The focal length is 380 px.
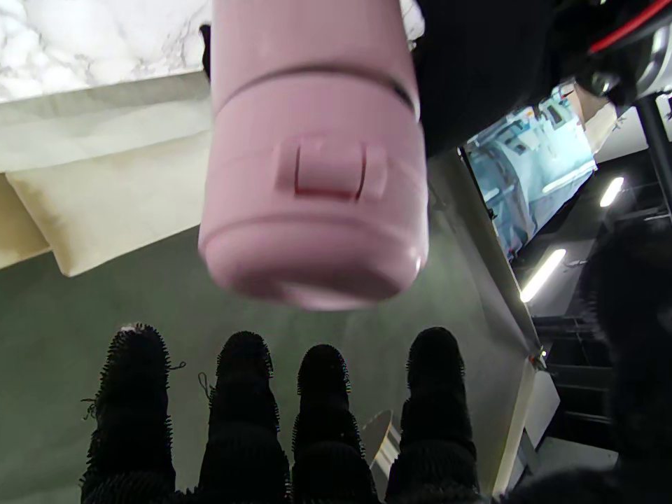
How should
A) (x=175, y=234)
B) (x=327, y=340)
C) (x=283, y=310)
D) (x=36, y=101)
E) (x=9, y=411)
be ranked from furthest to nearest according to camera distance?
(x=327, y=340) > (x=283, y=310) > (x=175, y=234) > (x=36, y=101) > (x=9, y=411)

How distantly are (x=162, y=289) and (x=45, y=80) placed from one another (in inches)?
12.25

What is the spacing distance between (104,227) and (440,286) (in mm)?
881

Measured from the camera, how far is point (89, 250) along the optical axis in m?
0.510

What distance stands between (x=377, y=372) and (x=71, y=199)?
655mm

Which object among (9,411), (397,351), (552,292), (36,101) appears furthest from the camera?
(552,292)

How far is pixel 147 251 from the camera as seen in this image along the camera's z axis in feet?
1.878

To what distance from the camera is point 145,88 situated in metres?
0.577

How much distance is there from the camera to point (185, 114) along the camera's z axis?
0.627 meters

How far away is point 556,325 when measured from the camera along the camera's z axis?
3.390m

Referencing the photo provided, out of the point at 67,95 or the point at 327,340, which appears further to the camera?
the point at 327,340

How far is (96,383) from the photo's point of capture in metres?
0.474

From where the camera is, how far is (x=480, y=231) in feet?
4.689

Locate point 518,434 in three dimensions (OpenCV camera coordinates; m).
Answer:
(0.562, 0.563, 1.185)

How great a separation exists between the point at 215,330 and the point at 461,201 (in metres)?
1.061

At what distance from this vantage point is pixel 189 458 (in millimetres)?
526

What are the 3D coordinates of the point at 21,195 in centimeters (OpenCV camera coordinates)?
(-39.9, -7.2, 46.8)

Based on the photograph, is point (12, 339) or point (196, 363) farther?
point (196, 363)

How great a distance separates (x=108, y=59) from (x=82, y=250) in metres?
0.257

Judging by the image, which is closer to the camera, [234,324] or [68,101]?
[68,101]

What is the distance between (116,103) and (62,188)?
0.482 feet

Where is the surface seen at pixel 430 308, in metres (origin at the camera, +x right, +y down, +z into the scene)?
(0.257, 0.155, 1.054)

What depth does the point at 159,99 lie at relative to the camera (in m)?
0.595
